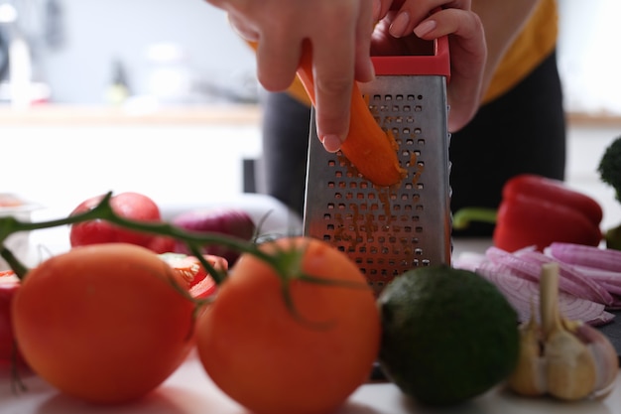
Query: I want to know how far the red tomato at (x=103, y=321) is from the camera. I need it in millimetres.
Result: Depth: 514 millimetres.
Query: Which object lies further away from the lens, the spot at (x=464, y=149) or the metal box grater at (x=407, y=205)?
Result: I think the spot at (x=464, y=149).
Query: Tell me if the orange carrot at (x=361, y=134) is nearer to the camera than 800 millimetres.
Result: yes
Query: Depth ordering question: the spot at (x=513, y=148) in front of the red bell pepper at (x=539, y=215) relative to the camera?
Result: no
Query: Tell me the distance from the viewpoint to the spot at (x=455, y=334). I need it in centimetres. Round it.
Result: It's 51 centimetres away.
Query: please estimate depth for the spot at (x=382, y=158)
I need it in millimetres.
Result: 659 millimetres from the camera.
